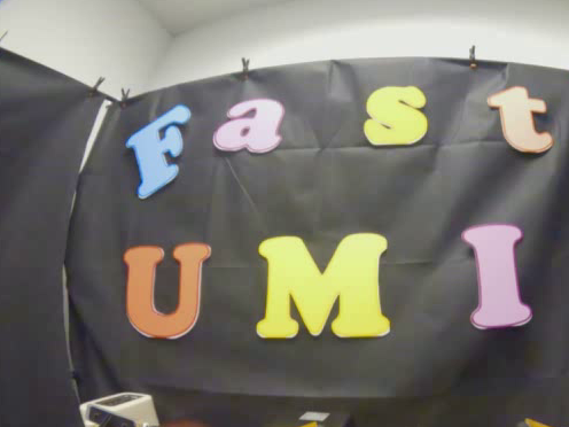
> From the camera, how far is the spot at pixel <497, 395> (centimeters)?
68.8 centimetres.
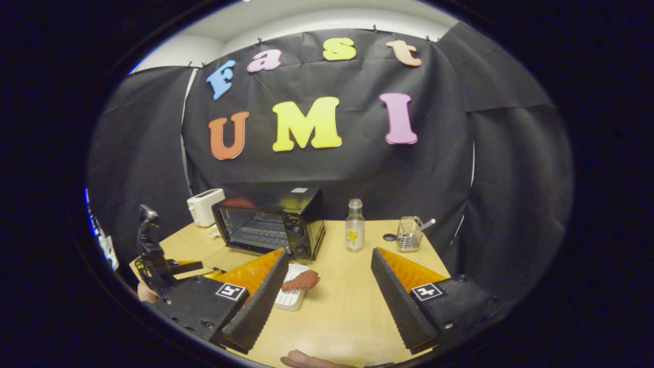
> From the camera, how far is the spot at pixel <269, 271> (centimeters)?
9.9 centimetres.
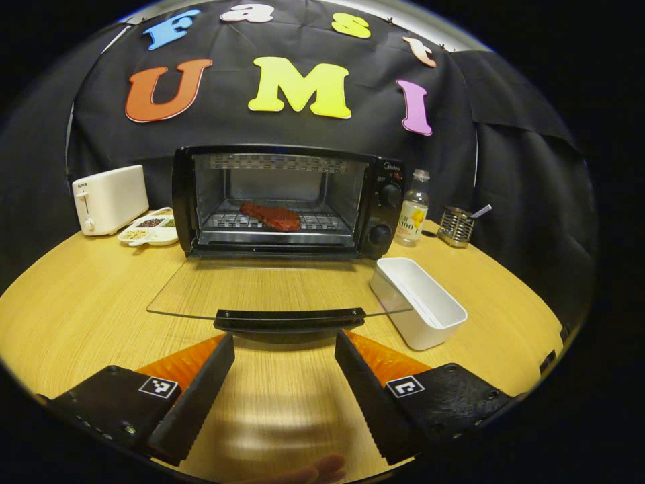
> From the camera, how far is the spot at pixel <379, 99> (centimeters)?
57.9 centimetres.
